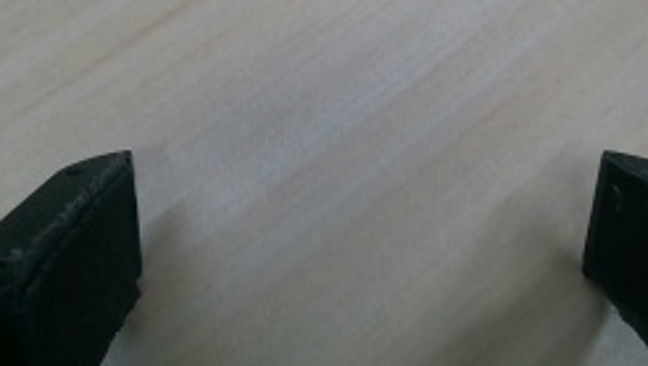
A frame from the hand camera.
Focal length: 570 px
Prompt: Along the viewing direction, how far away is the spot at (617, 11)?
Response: 4.9 in.

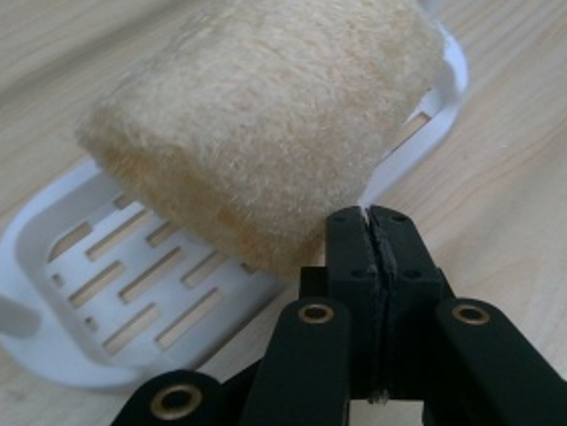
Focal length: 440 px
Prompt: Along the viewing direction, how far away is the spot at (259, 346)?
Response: 5.0 in.

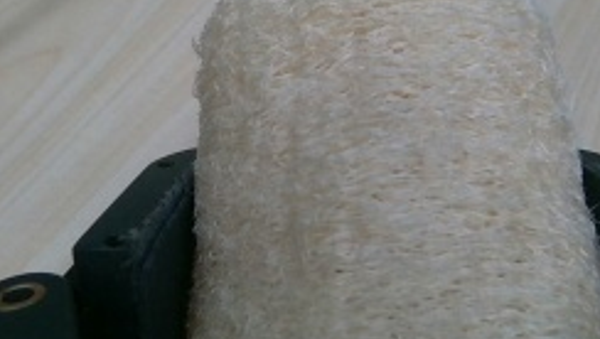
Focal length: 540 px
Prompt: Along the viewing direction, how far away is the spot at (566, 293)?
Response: 2.5 in.

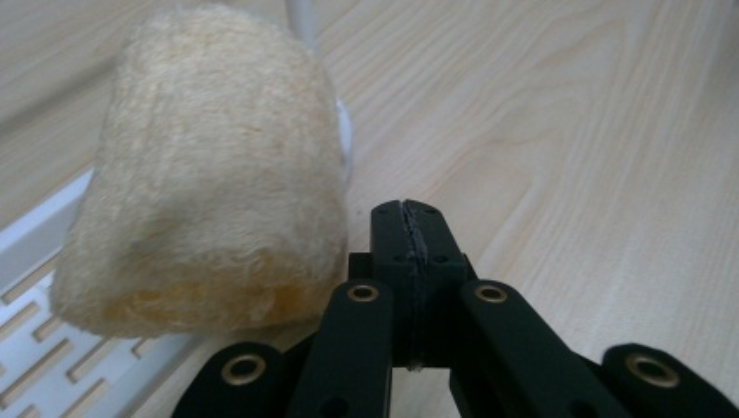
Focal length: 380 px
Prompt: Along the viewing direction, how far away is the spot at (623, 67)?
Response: 7.4 in.

